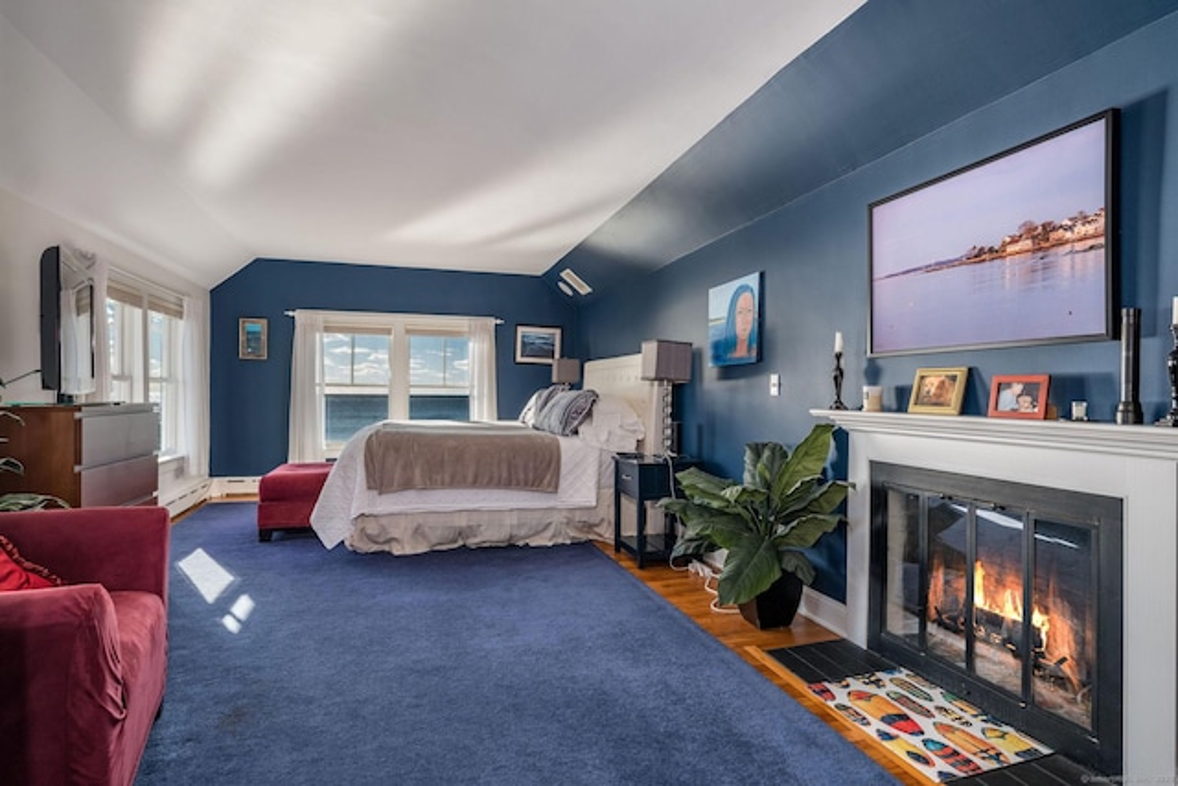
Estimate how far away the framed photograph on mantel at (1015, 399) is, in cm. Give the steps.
Edge pixels: (989, 396), (1049, 396)
True size ≈ 19.3 cm
Apparent size = 1049 − 989 = 60 px
Focal length ≈ 620 px
Distance = focal length × true size / apparent size = 620 × 19.3 / 60 = 199.4 cm
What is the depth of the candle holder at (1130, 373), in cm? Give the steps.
Edge pixels: (1129, 306), (1129, 425)
True size ≈ 31.4 cm
Apparent size = 425 − 306 = 119 px
Distance = focal length × true size / apparent size = 620 × 31.4 / 119 = 163.6 cm
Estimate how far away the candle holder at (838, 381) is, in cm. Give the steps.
Edge pixels: (839, 352), (839, 410)
True size ≈ 25.8 cm
Apparent size = 410 − 352 = 58 px
Distance = focal length × true size / apparent size = 620 × 25.8 / 58 = 275.8 cm
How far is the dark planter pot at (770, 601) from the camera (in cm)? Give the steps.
Edge pixels: (747, 621), (801, 580)
True size ≈ 31.2 cm
Apparent size = √((801 − 747)² + (621 − 580)²) = 68 px
Distance = focal length × true size / apparent size = 620 × 31.2 / 68 = 284.5 cm
